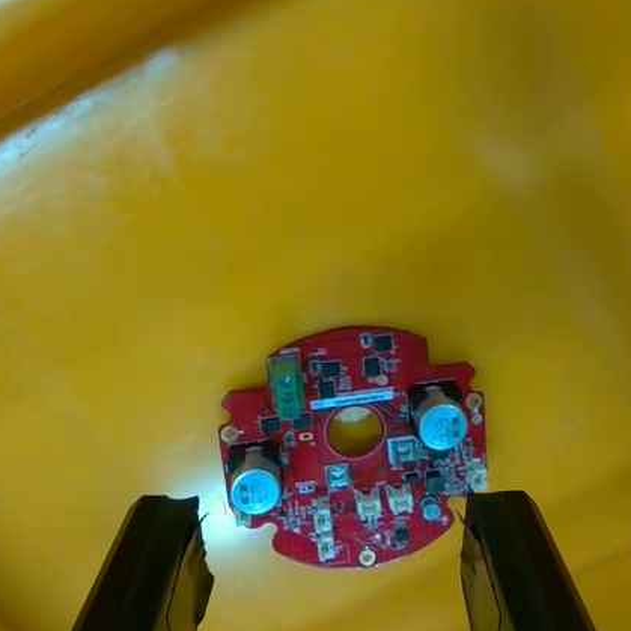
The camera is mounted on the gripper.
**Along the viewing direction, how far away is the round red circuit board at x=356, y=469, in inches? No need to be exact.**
About 8 inches.

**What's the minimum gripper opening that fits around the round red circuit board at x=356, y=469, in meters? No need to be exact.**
About 0.09 meters.

